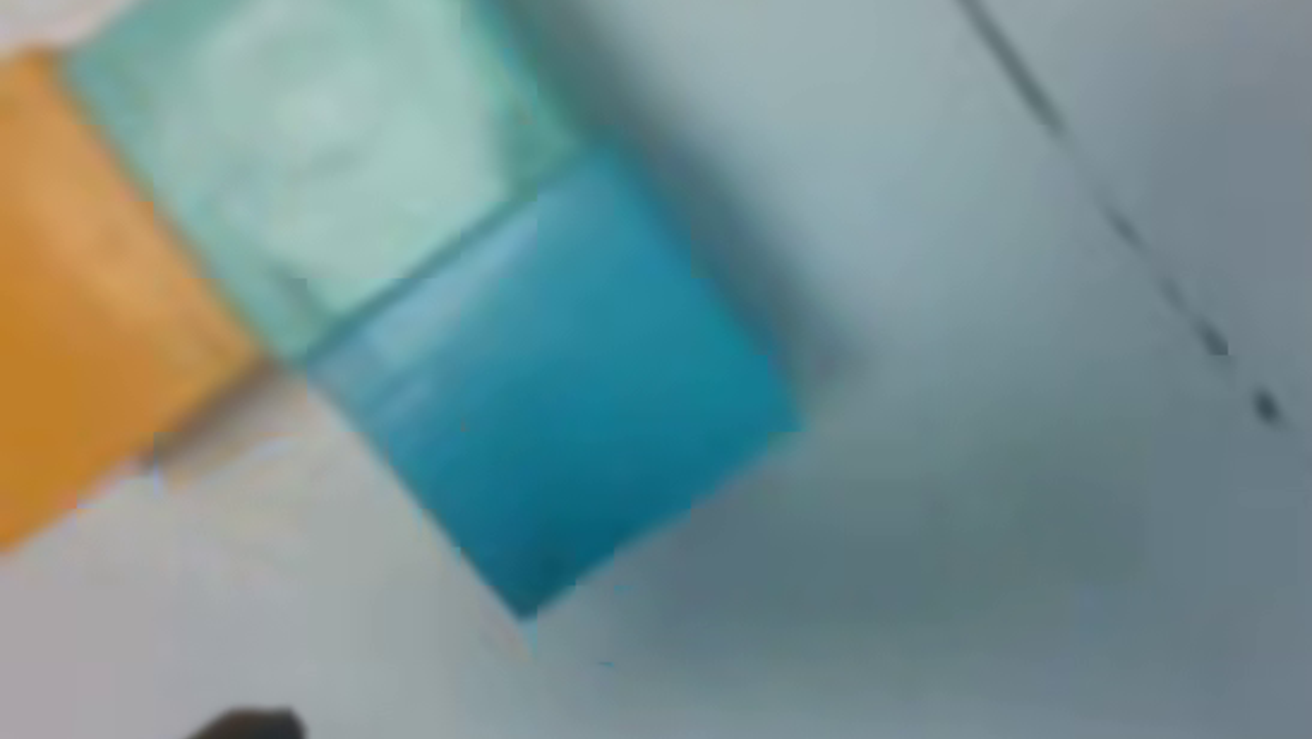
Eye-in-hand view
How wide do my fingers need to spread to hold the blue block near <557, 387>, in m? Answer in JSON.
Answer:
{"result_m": 0.039}
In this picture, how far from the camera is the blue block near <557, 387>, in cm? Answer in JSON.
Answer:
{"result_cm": 15.7}
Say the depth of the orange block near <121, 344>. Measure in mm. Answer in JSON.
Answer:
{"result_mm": 156}
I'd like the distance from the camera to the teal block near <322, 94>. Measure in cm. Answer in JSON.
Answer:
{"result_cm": 14.9}
